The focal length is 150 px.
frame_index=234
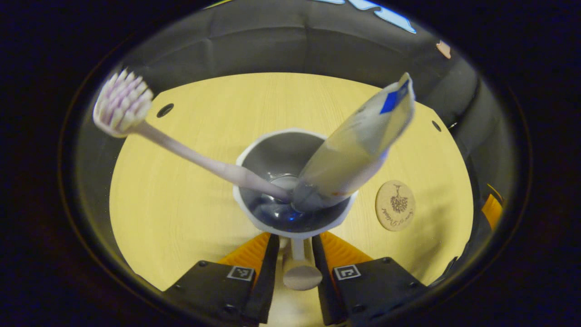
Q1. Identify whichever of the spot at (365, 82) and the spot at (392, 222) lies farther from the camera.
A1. spot at (365, 82)

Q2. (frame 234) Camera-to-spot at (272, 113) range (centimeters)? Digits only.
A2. 26.4

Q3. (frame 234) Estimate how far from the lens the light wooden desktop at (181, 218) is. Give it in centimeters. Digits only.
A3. 16.4

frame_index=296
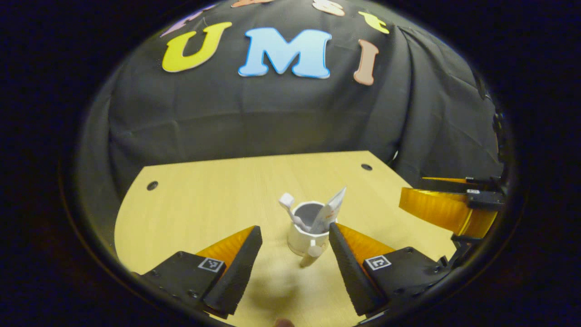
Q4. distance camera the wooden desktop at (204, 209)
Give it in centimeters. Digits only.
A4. 32.6

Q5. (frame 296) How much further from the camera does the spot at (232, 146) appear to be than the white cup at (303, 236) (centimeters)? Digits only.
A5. 42.9

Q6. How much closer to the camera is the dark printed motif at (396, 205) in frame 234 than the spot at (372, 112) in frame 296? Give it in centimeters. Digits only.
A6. 39.5

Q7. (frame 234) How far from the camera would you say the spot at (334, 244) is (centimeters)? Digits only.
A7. 10.6

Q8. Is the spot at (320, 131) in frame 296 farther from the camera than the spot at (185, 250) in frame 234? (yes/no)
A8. yes

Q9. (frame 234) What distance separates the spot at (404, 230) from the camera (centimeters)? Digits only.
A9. 16.5

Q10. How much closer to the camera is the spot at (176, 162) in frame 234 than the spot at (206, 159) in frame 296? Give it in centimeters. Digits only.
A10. 42.0

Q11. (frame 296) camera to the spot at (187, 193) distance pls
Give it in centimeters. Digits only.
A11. 36.5

